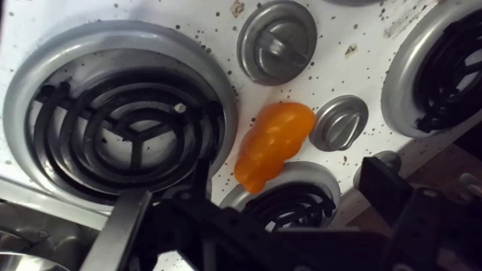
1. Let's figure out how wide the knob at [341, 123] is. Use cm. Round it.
Around 5 centimetres
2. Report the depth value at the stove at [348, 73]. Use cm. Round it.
Around 21 centimetres
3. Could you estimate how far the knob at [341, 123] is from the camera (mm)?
Around 222 millimetres
